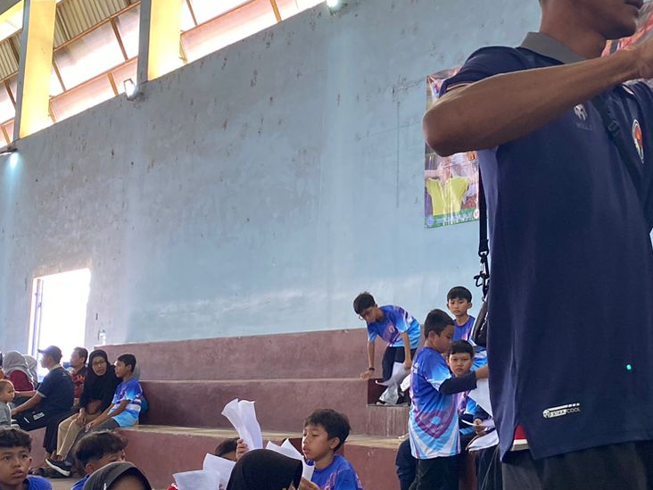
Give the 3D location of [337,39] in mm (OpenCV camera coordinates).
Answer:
(110, -1924, 9360)

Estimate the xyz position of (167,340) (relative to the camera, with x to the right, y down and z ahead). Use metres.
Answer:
(-1.72, 1.04, 11.47)

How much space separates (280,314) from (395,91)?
256cm

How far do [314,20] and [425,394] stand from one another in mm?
5001

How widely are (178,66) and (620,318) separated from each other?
11.3 meters

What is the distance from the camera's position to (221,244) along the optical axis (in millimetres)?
10768

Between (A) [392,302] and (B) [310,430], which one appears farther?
(A) [392,302]

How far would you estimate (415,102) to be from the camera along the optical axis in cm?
837

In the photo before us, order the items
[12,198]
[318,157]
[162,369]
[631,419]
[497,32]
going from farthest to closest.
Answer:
[12,198]
[162,369]
[318,157]
[497,32]
[631,419]

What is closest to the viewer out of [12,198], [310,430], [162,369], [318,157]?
[310,430]

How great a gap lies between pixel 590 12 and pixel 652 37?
0.63 ft

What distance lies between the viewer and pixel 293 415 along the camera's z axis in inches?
325

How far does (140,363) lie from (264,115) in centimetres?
329

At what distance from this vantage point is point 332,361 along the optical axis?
8.89 metres

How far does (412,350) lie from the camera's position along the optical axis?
7.62 m

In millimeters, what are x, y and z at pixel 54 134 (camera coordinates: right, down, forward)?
(-3694, -1545, 14441)

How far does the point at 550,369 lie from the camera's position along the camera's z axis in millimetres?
1198

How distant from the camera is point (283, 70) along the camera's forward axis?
10.1m

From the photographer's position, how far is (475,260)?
756 centimetres

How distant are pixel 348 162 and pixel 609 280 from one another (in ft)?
25.9

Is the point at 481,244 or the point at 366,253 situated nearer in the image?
the point at 481,244

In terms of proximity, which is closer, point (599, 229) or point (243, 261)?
point (599, 229)

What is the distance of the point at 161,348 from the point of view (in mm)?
11325
